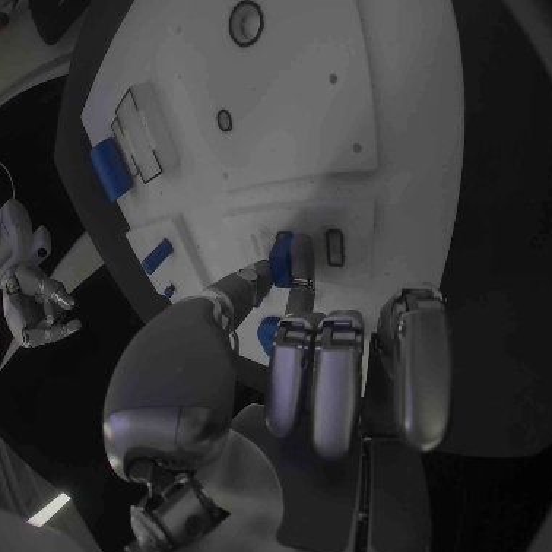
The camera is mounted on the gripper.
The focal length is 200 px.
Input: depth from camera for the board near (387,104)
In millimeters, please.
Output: about 79 mm
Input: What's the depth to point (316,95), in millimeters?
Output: about 86 mm
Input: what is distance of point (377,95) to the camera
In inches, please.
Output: about 3.1 in
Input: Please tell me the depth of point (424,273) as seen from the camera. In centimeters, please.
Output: about 11.5 cm
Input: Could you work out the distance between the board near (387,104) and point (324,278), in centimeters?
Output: about 10.1 cm
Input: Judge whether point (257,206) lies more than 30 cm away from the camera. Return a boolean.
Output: false
